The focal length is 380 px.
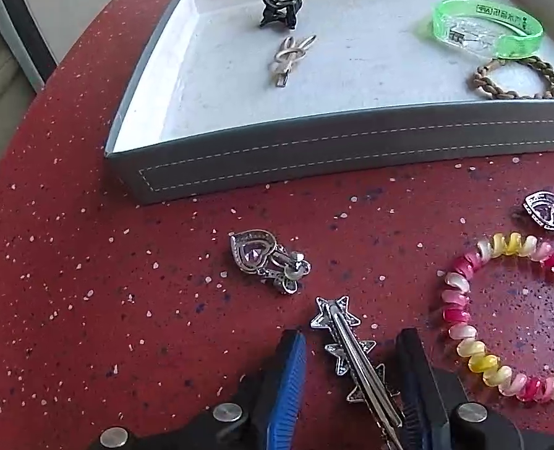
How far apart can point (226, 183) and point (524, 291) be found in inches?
5.23

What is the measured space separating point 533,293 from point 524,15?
201 mm

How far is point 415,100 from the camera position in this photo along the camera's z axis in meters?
0.180

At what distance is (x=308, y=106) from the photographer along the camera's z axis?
0.628 feet

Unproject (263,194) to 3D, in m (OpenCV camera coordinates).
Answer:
(-0.006, -0.014, 0.170)

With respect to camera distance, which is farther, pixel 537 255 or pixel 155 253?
pixel 155 253

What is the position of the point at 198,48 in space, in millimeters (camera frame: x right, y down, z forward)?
(-61, -127, 253)

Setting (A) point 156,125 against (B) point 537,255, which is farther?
(A) point 156,125

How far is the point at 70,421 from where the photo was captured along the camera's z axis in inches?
5.16

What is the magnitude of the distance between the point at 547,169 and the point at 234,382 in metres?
0.168

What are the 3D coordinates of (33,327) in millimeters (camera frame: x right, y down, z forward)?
(-127, 48, 160)

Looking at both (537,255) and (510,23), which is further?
(510,23)

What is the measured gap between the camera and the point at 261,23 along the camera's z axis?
246mm

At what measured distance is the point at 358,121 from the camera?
0.139 m

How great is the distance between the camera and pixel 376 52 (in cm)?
20.9

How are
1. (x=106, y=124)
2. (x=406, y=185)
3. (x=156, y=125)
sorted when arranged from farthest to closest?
(x=106, y=124) > (x=156, y=125) > (x=406, y=185)

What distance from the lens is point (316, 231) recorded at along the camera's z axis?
15.4 cm

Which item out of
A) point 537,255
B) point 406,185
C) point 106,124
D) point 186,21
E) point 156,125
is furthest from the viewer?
point 186,21

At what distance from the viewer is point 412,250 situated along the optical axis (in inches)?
5.55

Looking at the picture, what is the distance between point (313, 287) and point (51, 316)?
0.427 feet

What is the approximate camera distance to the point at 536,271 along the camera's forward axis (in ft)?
0.406

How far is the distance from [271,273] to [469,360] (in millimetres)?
78

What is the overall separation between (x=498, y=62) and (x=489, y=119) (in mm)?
83
